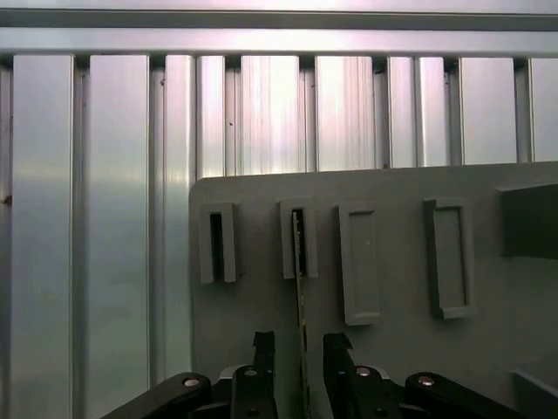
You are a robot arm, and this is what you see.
I need the depth offset of the ribbed aluminium table at (105, 219) relative to pixel (327, 350), please. [inches]
about 1.6 in
Say the depth of the grey tray at (392, 187). [inches]
about 6.9 in
Along the viewing direction, how far away is pixel (475, 285) (inches)?
about 7.0 in
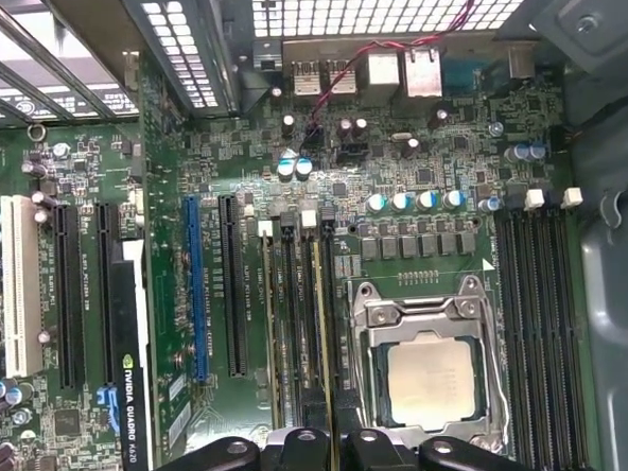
I need the depth offset of pixel (198, 102) relative to pixel (154, 295), please. [inches]
about 2.2 in
Say the depth of the CPU socket at (423, 381). [inches]
about 8.3 in
Along the viewing direction, how far away is pixel (306, 334) (inches)?
about 8.4 in
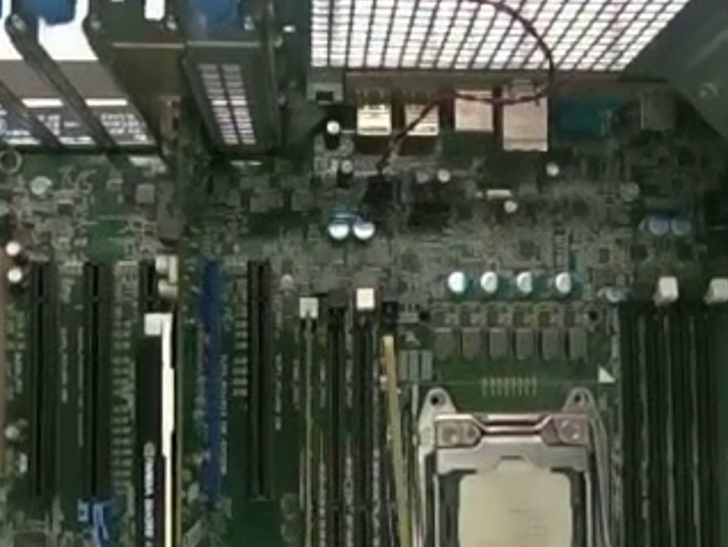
I need the depth offset of pixel (198, 465) relative to pixel (232, 3), please. [inches]
about 2.3 in
Say the depth of pixel (660, 525). [inches]
about 13.6 in
Along the viewing direction, how far away is the CPU socket at (518, 529) (inches)?
about 13.2 in
